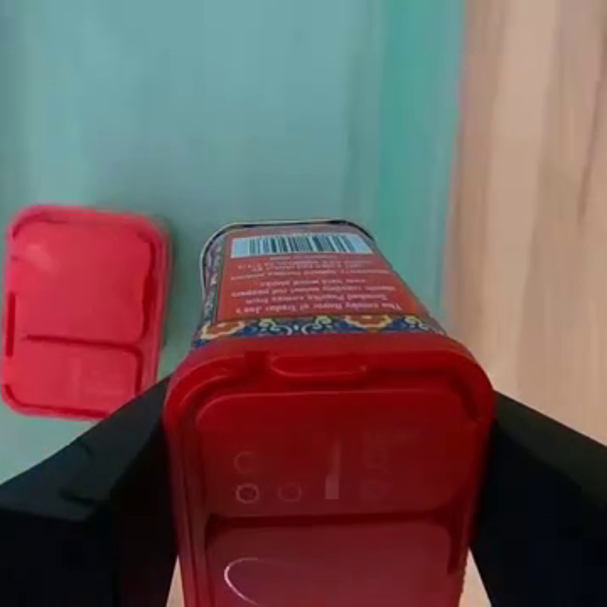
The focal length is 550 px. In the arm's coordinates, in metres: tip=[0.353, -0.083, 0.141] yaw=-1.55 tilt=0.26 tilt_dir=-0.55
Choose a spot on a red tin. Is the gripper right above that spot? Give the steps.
Red tin: at (319, 420)
Where the gripper would land: (312, 404)
Gap right in the picture ~ -0.007 m
Gap up in the picture ~ 0.008 m (measured parallel to the ground, though from here the point appears below the landing spot)
Picture right, in the arm's axes = (cos(yaw), sin(yaw)) = (cos(-1.55), sin(-1.55)) = (0.021, -1.000)
Picture up, in the arm's axes = (-sin(yaw), cos(yaw)) = (1.000, 0.021)
Move = gap right * picture right + gap up * picture up = -0.007 * (0.021, -1.000) + 0.008 * (1.000, 0.021) = (0.008, 0.007) m
New position = tip + move = (0.353, -0.083) + (0.008, 0.007) = (0.361, -0.076) m
Length of the move = sqrt(0.008**2 + 0.007**2) = 0.011 m
Lined up (within 0.02 m)? 0.011 < 0.02, so yes
